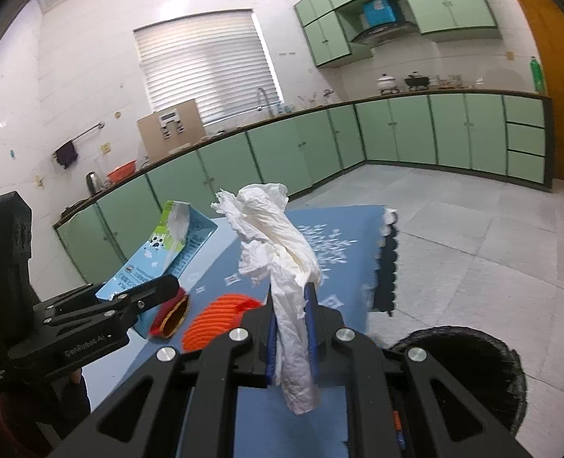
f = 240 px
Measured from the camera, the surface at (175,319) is 32 cm away.
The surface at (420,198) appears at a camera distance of 146 cm.
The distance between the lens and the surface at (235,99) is 215 cm.
